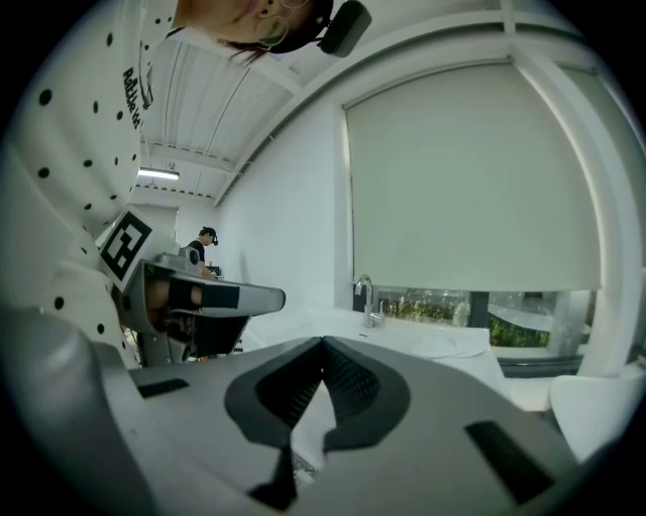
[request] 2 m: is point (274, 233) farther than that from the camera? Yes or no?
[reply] No.
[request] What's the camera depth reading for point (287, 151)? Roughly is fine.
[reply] The image puts point (287, 151) at a depth of 1.3 m.
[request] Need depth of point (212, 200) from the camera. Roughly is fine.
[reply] Measured from the camera, point (212, 200) is 3.3 m away.
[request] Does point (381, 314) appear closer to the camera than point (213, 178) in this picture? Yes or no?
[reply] Yes.
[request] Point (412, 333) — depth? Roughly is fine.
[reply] The z-distance from the camera to point (412, 333) is 0.5 m.
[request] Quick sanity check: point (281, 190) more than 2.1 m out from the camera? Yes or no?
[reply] No.
